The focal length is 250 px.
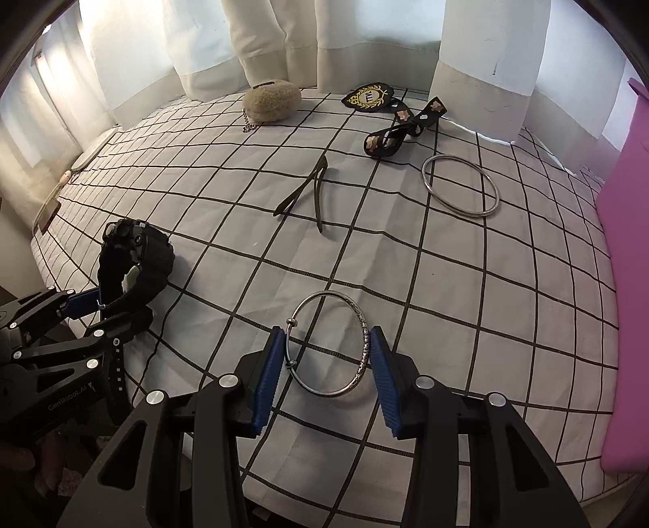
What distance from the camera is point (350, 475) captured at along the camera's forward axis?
95 millimetres

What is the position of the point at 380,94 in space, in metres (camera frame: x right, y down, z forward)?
(0.063, -0.212, 0.229)

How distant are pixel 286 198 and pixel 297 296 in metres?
0.080

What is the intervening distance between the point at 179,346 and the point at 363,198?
0.528ft

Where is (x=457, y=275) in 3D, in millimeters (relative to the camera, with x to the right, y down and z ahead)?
(82, -1, 141)

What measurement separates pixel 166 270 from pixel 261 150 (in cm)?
14.7

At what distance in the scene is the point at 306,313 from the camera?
139 millimetres

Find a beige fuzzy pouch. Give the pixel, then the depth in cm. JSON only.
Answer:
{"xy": [272, 102], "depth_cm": 21.1}

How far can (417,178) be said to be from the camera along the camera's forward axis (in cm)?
18.0

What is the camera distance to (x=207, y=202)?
190 mm

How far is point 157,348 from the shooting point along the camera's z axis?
0.443 feet

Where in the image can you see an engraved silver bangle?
(329, 347)

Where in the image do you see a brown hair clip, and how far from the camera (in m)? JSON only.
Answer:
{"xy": [289, 200], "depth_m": 0.174}

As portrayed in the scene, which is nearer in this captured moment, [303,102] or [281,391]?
[281,391]

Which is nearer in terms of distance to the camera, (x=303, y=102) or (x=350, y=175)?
(x=350, y=175)

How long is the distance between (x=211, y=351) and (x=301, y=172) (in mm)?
151

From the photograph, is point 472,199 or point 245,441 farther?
point 472,199

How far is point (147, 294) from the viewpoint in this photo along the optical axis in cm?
12.7

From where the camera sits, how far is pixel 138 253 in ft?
0.396

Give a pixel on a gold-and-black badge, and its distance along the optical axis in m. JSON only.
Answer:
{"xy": [369, 96], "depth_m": 0.236}

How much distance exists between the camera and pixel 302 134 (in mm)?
222

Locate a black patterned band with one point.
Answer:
(400, 128)

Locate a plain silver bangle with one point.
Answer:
[460,185]
